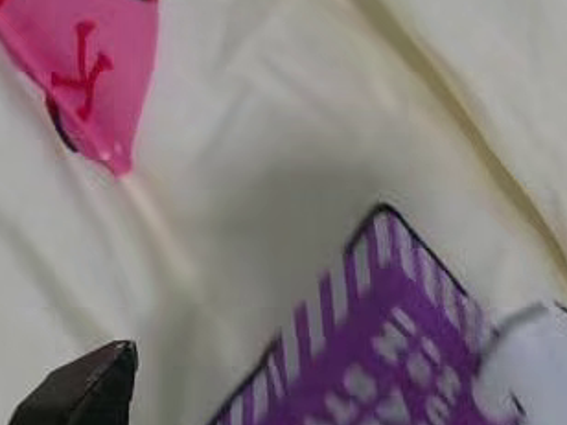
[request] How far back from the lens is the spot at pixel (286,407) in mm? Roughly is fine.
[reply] 213
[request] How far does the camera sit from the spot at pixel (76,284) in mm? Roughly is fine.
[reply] 205
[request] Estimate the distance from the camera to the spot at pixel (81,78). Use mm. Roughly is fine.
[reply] 214
